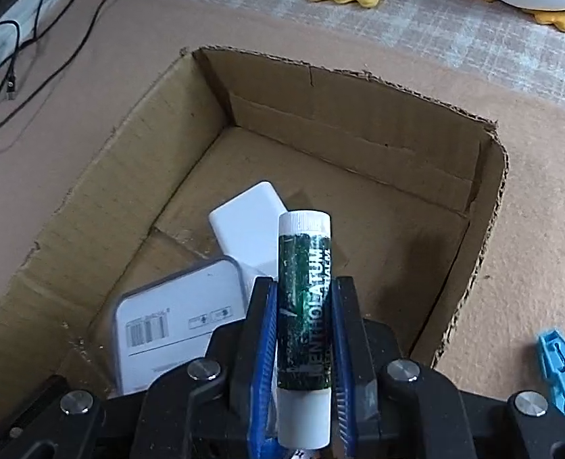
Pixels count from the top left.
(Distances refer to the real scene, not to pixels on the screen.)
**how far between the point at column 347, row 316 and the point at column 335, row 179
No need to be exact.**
Roughly 12 cm in a straight line.

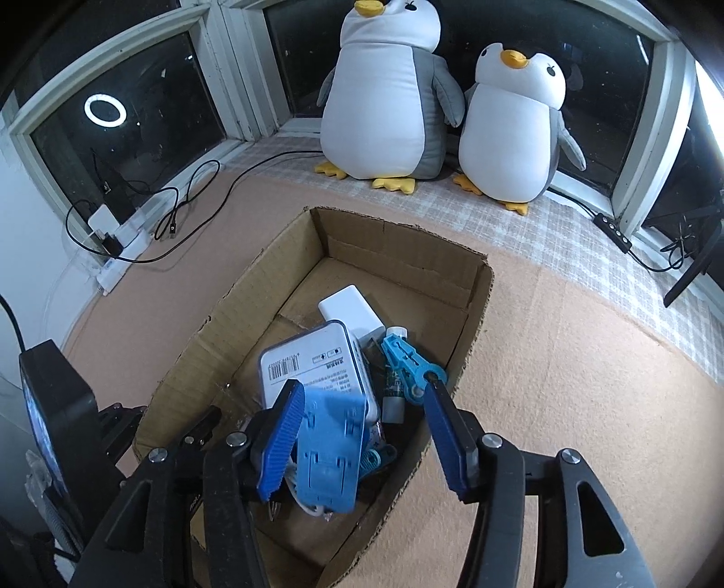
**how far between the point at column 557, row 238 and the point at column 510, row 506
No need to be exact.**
Roughly 33 cm in a straight line.

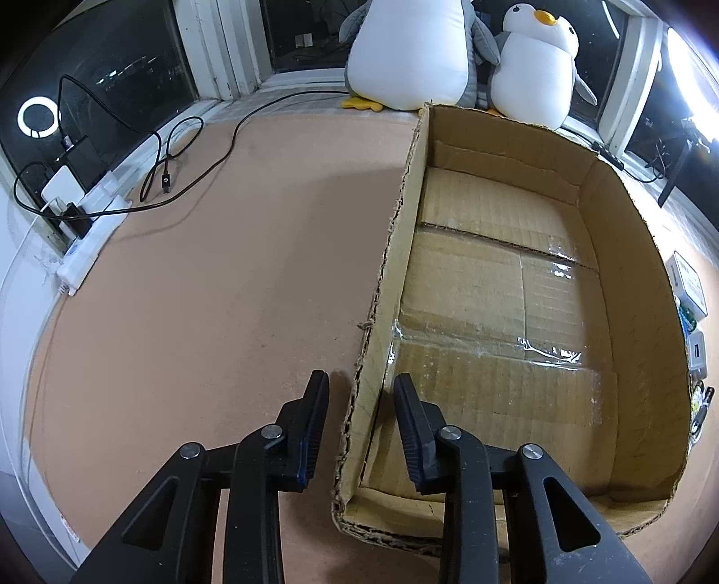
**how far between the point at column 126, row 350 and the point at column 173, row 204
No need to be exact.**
Roughly 16 cm in a straight line.

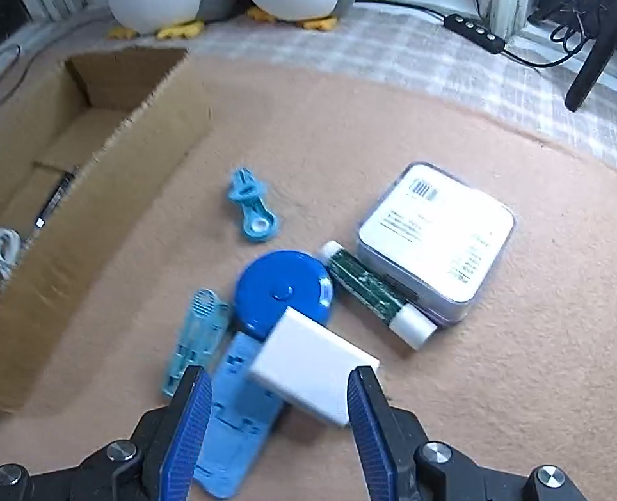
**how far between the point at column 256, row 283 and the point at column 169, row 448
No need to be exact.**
Roughly 13 cm in a straight line.

